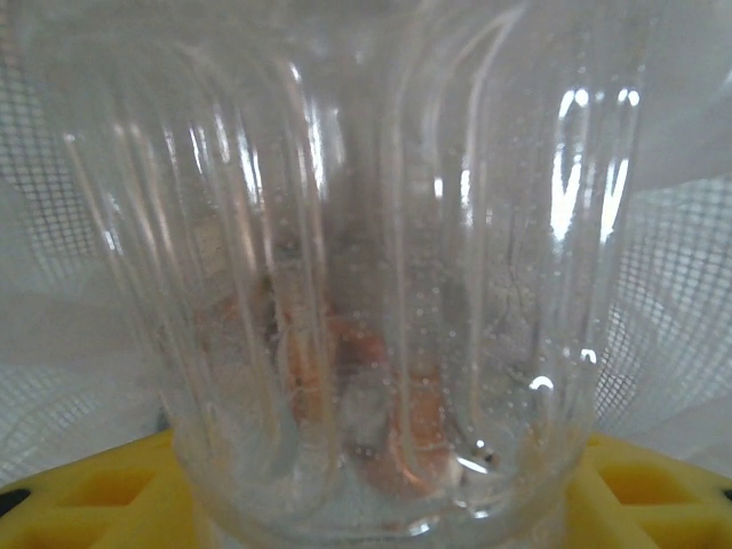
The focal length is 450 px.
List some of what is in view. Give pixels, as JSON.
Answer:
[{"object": "clear ribbed plastic bottle", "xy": [366, 263]}]

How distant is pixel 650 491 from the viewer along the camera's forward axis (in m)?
0.07

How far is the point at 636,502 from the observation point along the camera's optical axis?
0.07 m

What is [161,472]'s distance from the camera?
7.0 cm

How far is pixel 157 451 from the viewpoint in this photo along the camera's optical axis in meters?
0.08

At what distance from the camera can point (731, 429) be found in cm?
24.9

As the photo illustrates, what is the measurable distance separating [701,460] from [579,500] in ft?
0.81

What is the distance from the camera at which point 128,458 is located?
0.07 metres

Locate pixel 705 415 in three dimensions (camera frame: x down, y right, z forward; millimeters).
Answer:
(78, 191, 251)

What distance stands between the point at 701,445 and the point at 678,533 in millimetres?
246

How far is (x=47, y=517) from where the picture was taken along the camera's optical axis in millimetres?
58

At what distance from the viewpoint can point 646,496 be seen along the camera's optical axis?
6.9cm

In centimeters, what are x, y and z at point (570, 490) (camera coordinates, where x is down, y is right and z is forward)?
(3.0, 3.0, 6.4)

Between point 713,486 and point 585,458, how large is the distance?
1.7 centimetres
